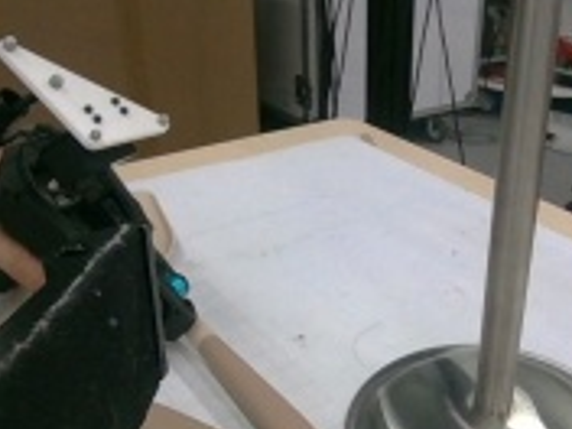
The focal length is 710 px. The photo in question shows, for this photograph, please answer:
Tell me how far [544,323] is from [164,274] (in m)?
0.240

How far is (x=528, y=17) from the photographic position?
260 millimetres

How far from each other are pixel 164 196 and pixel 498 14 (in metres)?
2.751

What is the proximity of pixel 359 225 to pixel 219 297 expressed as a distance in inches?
5.78

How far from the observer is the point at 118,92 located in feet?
6.600

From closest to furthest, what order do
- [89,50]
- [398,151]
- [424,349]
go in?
[424,349] → [398,151] → [89,50]

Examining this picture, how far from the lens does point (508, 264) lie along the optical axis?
30.2cm

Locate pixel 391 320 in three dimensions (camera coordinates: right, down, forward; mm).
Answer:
(70, 69, 454)

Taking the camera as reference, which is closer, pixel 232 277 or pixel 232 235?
pixel 232 277

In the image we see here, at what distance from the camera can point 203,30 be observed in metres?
2.044

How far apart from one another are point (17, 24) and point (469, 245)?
1.612 m

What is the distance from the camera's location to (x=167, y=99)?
2.070 meters

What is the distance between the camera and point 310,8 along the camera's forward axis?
2.271 m

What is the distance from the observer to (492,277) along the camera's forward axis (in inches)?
12.21

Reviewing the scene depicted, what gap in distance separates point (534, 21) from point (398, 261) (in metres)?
0.283

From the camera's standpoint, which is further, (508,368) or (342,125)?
(342,125)

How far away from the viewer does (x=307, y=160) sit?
28.23 inches

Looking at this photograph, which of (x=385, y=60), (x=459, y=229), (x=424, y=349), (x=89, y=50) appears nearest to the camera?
(x=424, y=349)

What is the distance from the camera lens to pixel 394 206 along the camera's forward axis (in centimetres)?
61.3

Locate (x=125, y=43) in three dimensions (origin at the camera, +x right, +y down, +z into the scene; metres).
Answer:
(-0.421, -0.456, 1.967)

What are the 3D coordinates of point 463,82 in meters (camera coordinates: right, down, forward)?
(0.670, -0.495, 2.604)

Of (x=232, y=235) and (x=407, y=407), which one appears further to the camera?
(x=232, y=235)

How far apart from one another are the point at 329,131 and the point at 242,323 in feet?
1.297
